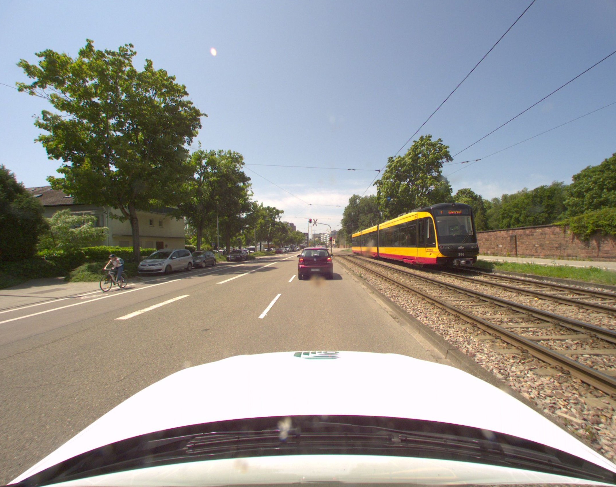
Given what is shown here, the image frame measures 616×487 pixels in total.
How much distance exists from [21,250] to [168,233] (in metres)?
22.1

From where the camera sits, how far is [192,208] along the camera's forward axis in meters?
28.8

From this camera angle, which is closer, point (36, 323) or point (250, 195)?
point (36, 323)

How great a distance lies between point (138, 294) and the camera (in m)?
9.96

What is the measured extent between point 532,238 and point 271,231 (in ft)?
193

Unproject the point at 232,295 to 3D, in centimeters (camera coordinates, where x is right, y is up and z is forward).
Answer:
(-235, -161, 874)

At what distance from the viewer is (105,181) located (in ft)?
54.7

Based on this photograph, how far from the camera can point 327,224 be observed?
4986 centimetres

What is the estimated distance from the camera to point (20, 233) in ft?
49.4

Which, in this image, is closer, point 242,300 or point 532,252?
point 242,300

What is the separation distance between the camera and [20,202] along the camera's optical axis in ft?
48.3

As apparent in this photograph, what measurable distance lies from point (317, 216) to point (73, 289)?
39628 millimetres

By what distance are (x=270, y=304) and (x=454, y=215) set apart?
12.1 m

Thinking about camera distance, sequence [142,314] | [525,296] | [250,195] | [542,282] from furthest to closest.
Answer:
[250,195] → [542,282] → [525,296] → [142,314]

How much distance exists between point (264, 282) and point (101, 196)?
43.9 feet

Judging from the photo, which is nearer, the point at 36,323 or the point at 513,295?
the point at 36,323

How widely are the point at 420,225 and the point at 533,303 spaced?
870 centimetres

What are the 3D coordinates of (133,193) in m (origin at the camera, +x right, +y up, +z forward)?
(-12.38, 3.53, 20.09)

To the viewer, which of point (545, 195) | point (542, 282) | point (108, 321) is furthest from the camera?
point (545, 195)

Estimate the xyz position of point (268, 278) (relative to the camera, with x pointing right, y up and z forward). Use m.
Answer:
(-1.86, -1.65, 13.36)

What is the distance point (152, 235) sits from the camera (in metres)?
34.3

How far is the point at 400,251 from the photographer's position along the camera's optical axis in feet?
61.7

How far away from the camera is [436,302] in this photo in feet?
23.1
